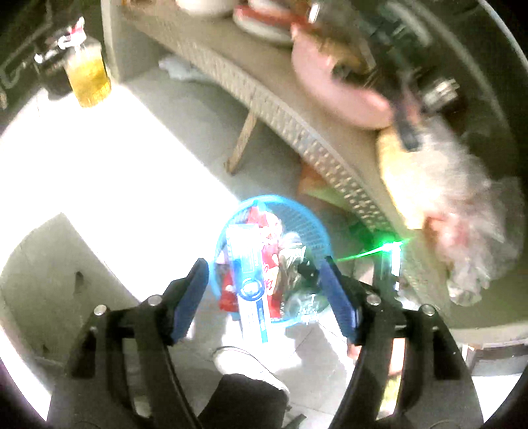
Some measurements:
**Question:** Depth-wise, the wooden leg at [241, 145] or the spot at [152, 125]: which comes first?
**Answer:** the wooden leg at [241, 145]

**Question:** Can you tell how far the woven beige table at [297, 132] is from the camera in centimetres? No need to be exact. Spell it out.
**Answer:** twenty-eight centimetres

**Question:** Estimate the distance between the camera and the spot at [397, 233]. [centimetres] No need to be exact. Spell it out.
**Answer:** twenty-seven centimetres

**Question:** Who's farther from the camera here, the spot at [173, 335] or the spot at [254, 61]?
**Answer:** the spot at [254, 61]

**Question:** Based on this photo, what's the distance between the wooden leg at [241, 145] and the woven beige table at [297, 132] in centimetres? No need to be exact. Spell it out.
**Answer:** twenty-two centimetres

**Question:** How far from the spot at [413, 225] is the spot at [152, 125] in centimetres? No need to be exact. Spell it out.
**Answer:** seventy-seven centimetres

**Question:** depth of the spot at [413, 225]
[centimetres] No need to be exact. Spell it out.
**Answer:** twenty-seven centimetres

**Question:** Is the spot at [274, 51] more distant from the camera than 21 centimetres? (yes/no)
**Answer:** yes

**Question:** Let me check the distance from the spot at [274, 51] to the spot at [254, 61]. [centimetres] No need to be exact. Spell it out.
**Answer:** seven centimetres

